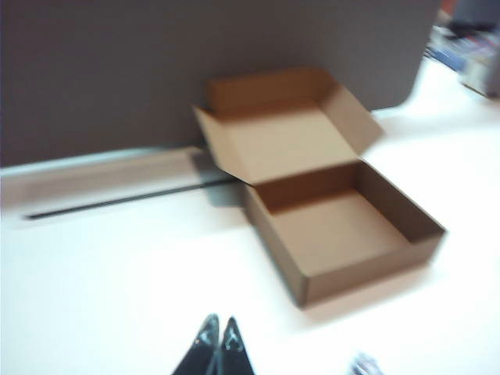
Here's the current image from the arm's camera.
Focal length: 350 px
<question>how wide would u say the box is</question>
<answer>10.2 inches</answer>
